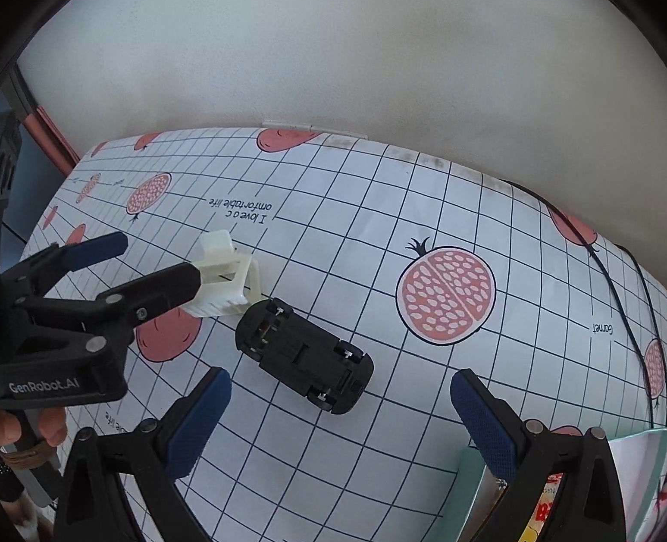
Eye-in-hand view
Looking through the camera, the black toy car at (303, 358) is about 0.122 m away.
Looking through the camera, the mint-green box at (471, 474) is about 0.087 m away.
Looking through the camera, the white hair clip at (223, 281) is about 0.145 m away.
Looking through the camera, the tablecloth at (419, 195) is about 0.192 m away.
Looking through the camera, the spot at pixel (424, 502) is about 0.099 m away.
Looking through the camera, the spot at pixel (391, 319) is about 0.152 m away.
